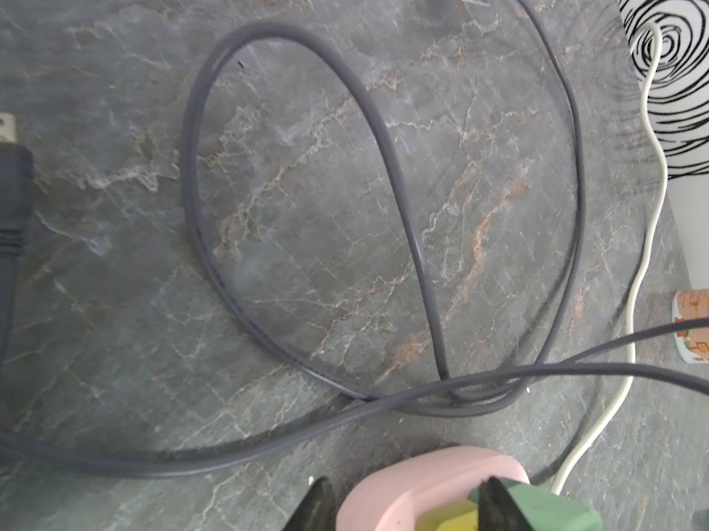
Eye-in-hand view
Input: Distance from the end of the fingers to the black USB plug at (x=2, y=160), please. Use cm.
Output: My estimate: 13.4 centimeters.
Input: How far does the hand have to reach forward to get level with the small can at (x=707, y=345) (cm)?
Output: The small can at (x=707, y=345) is 24.5 centimeters ahead.
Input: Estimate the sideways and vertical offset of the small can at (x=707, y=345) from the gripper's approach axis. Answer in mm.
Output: Move 299 millimeters right and 141 millimeters down.
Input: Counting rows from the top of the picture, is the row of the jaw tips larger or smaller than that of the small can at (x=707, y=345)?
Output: The row number is larger for the jaw tips.
